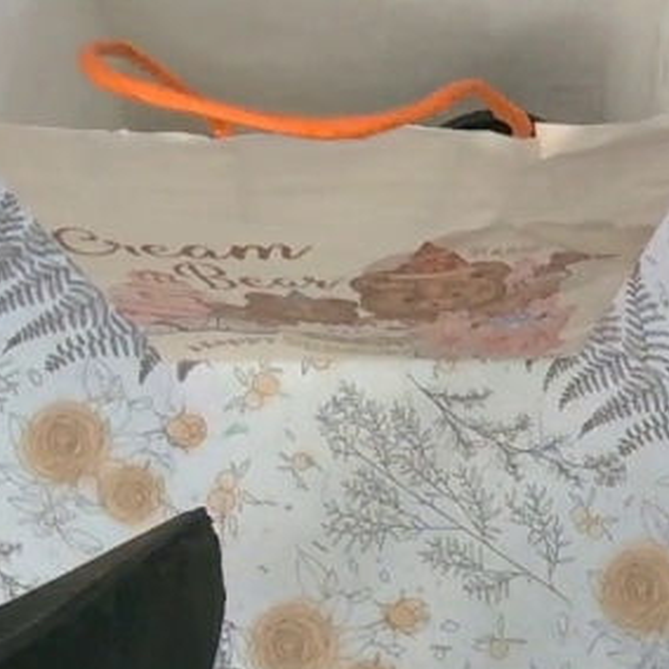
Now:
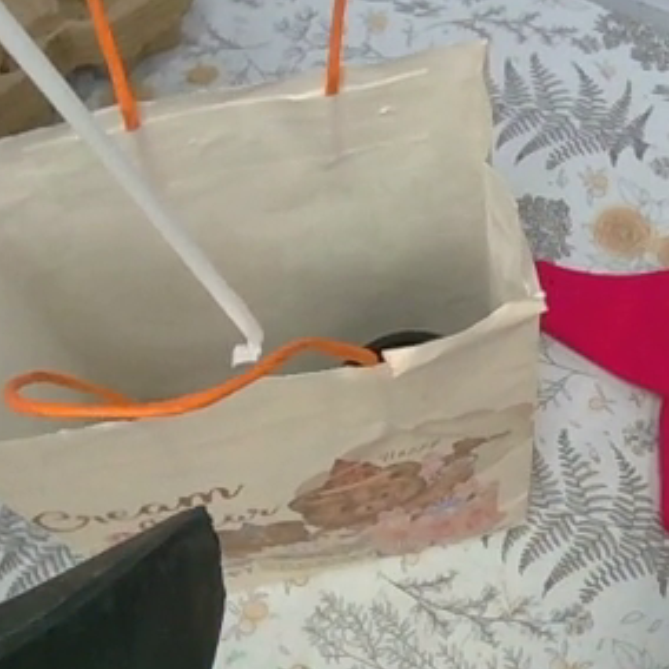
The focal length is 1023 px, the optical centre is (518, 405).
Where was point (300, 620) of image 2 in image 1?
[312, 407]
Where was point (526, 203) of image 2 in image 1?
out of view
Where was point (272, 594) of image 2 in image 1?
[286, 372]
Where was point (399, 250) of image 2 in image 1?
[525, 11]
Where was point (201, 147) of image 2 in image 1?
out of view
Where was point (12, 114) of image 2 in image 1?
out of view
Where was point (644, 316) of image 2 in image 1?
out of view
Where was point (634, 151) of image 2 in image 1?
out of view
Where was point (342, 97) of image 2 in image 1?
out of view
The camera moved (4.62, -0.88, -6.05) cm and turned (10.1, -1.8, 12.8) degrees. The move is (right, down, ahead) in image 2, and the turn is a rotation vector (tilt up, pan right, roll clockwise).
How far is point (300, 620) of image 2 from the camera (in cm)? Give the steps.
Same point in image 1: (312, 407)
Lens distortion: small
Without the rotation = (312, 407) rotated by (-10.1, 1.8, -12.8) degrees = (367, 630)
Disparity in x = 367 − 300 = 67 px
Pixels from centre = 367 − 518 = -151 px
Depth = (focal length × move right − pixels from centre × move ahead) / disparity = (1023 × 4.62 − (-151) × (-6.05)) / 67 = (4726.26 − 913.55) / 67 = 3812.71 / 67 = 56.9 cm
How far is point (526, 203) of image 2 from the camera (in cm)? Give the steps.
Same point in image 1: out of view, so can't triangulate
Depth by eye ≈ 68.6 cm
